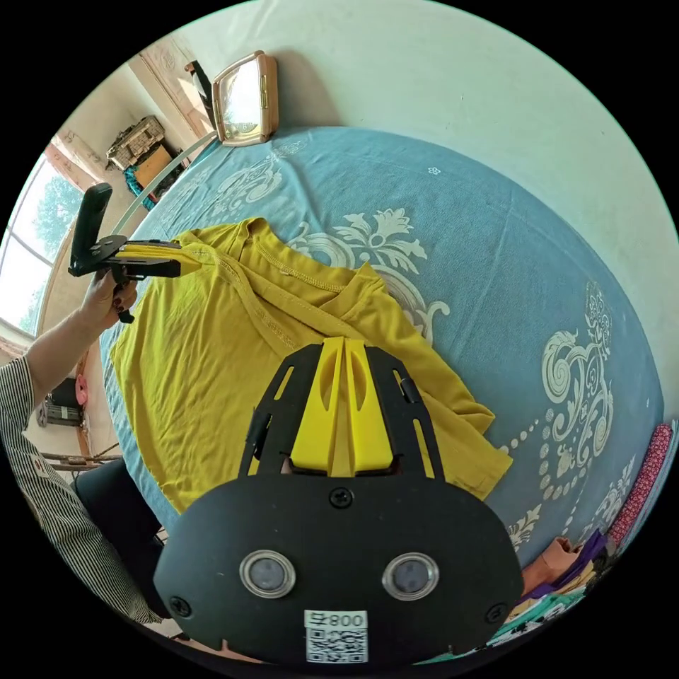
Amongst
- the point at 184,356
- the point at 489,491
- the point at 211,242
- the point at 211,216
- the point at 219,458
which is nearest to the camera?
the point at 489,491

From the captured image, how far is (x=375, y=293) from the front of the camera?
21.7cm

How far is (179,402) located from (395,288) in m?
0.362

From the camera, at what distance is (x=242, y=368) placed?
23.8 cm

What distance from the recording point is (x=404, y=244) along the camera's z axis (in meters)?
0.245

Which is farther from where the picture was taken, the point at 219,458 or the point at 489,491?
the point at 219,458

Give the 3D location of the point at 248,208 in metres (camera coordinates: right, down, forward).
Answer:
(-0.196, -0.287, 0.331)

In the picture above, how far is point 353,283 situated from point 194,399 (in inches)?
11.06

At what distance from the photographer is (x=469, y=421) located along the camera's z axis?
0.171 metres

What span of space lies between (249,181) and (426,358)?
0.559 metres

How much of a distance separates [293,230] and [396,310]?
0.704ft

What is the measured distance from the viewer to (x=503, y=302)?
203 mm

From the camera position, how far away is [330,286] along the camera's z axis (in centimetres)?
24.7

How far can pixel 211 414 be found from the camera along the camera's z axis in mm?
232

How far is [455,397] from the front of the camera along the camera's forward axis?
184 millimetres

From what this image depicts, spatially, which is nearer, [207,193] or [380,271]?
[380,271]

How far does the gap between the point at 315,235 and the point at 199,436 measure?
34.6 centimetres

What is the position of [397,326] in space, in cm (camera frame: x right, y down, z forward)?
(6.0, -2.1, 21.0)

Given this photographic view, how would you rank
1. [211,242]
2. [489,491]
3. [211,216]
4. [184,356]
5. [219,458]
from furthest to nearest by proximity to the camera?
[211,216] > [211,242] > [184,356] > [219,458] > [489,491]

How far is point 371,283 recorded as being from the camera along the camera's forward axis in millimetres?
221

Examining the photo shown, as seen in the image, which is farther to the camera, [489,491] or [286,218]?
[286,218]

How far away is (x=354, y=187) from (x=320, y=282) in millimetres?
206

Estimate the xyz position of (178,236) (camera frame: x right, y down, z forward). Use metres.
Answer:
(-0.384, -0.255, 0.328)
